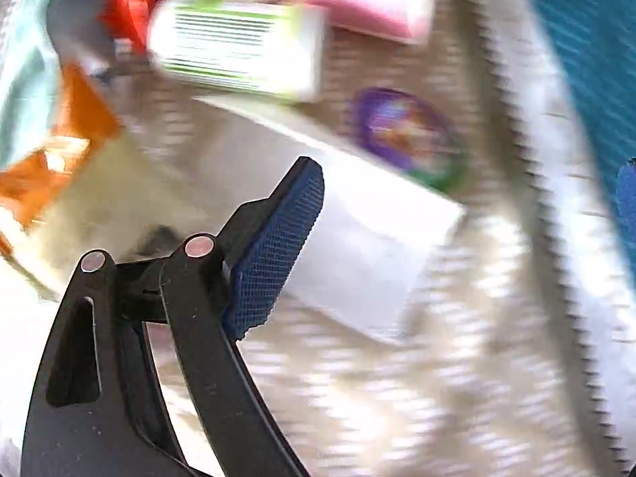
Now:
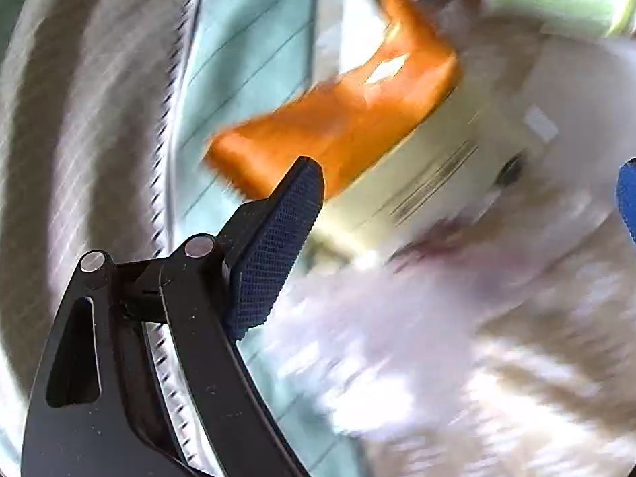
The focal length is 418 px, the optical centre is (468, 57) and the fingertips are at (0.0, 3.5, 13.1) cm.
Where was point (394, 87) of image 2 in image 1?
[53, 159]
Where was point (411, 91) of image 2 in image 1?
[61, 164]
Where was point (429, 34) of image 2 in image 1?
[90, 110]
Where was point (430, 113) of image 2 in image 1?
[73, 183]
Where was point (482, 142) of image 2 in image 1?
[116, 212]
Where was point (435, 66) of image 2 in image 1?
[78, 142]
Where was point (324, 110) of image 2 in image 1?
[28, 175]
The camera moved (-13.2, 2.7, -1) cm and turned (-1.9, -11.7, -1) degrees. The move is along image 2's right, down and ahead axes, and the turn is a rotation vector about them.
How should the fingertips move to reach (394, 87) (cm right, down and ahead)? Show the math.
In image 1: (53, 159)
Lens distortion: too large to triangulate
Depth ≈ 15.4 cm
Right of the camera = (x − centre x) × depth / focal length = (394 − 468) × 15.4 / 418 = -2.7 cm
Down from the camera = (y − centre y) × depth / focal length = (87 − 57) × 15.4 / 418 = 1.1 cm
From the fingertips = (right, down, depth) − fingertips = (-2.7, 1.1, 15.4) − (0.0, 3.5, 13.1) = (-2.7, -2.4, 2.3) cm
Would the fingertips close on that exact spot? no
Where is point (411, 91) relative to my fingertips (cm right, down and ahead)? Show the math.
In image 1: (61, 164)
Lens distortion: too large to triangulate
Depth ≈ 15.2 cm
Right of the camera = (x − centre x) × depth / focal length = (411 − 468) × 15.2 / 418 = -2.1 cm
Down from the camera = (y − centre y) × depth / focal length = (91 − 57) × 15.2 / 418 = 1.2 cm
From the fingertips = (right, down, depth) − fingertips = (-2.1, 1.2, 15.2) − (0.0, 3.5, 13.1) = (-2.1, -2.3, 2.1) cm
Would the fingertips close on that exact spot? no
